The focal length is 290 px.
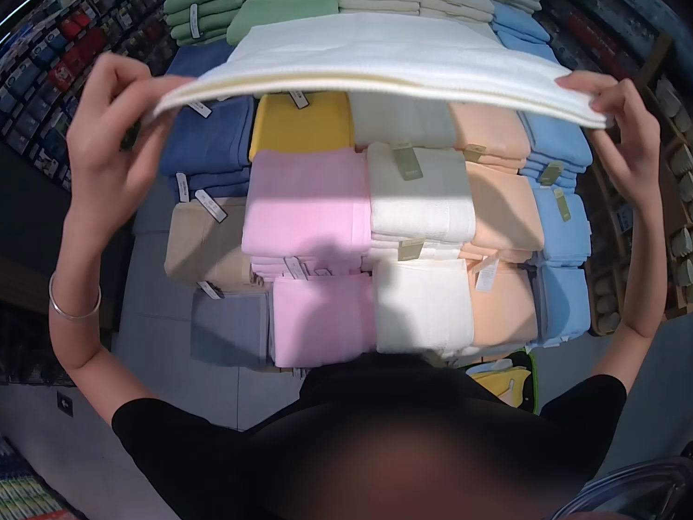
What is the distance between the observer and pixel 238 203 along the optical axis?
0.54 m

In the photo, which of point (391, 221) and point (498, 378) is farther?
point (498, 378)

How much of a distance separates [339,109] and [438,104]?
0.647 ft

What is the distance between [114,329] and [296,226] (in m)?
1.85

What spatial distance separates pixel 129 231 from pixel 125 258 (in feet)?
0.67

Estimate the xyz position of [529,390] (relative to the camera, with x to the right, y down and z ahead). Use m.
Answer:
(0.838, 0.572, 0.989)

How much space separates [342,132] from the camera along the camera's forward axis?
49.5 cm

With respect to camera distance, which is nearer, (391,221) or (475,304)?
(391,221)

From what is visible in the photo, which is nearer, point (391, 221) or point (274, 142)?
point (391, 221)

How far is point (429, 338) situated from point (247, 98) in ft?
1.92

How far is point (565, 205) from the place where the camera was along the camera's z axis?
52.7 cm

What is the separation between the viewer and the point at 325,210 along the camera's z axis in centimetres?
43.5

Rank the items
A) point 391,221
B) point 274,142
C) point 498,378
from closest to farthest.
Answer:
point 391,221 → point 274,142 → point 498,378

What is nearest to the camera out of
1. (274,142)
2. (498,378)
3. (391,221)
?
(391,221)

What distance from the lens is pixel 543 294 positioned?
53.4cm

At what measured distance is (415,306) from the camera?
0.49 metres

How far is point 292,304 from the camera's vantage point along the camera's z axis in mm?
523

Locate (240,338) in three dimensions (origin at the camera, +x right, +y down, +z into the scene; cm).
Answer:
(-24.4, 18.4, 61.6)

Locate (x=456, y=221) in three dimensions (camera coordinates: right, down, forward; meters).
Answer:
(0.181, -0.062, 0.441)

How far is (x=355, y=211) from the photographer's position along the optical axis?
0.44m

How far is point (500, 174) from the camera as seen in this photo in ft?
1.73

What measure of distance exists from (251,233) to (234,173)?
163 millimetres

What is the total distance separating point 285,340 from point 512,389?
1024 mm
